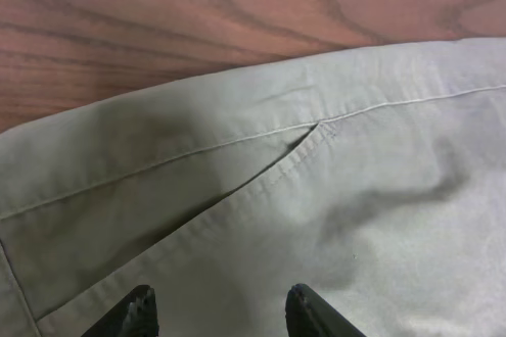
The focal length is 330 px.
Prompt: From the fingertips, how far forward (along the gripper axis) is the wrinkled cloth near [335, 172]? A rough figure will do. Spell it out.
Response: ten centimetres

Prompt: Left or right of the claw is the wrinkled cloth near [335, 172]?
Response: right

